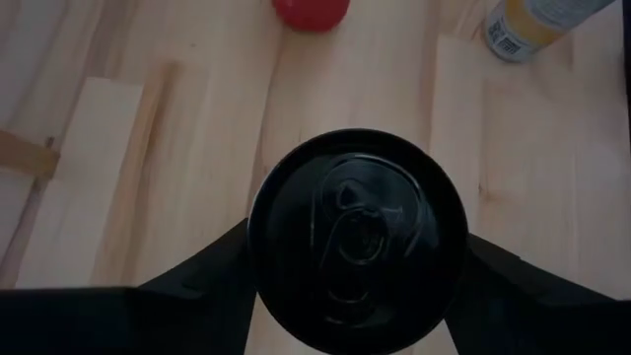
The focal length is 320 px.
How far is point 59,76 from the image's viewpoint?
23.3 centimetres

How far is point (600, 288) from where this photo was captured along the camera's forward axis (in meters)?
0.27

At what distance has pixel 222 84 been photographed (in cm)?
25.0

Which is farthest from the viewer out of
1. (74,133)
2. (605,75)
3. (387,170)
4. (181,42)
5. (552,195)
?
(605,75)

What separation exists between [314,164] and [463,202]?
0.703 ft

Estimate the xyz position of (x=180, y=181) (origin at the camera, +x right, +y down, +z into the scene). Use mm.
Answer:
(-100, 1, 232)

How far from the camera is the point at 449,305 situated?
0.08m

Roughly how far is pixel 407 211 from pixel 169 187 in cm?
19.4

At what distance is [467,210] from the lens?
0.866 feet

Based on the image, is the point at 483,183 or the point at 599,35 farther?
the point at 599,35

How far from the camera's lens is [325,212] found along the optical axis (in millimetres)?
87

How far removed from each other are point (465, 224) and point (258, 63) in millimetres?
223

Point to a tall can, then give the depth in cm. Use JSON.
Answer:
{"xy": [357, 237], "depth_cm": 8.6}

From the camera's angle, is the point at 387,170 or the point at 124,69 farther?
the point at 124,69

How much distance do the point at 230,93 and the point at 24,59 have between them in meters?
0.15

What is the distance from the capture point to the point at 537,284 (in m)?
0.06

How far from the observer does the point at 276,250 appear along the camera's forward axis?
0.284 ft

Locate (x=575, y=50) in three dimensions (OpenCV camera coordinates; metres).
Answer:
(0.253, -0.128, 0.310)
